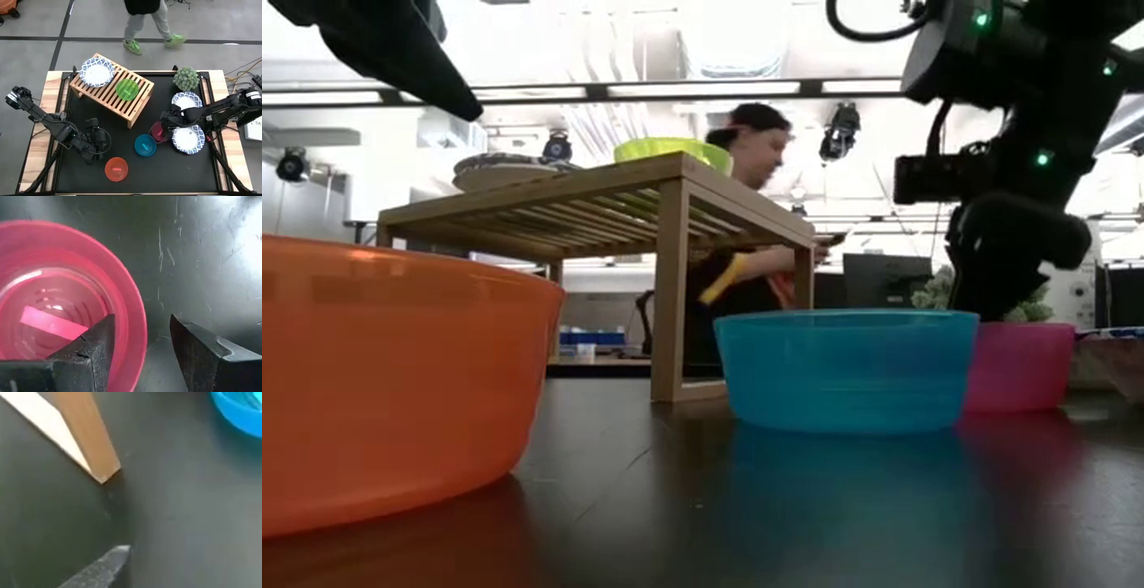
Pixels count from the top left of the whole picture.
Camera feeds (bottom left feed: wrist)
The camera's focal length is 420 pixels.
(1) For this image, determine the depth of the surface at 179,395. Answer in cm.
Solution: 32.7 cm
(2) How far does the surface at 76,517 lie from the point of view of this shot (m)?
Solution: 0.300 m
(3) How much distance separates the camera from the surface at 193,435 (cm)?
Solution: 30.9 cm
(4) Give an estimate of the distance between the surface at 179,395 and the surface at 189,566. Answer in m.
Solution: 0.137 m
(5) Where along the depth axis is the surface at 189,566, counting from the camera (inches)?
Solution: 10.5 in
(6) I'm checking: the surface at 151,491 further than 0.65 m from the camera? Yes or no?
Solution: No
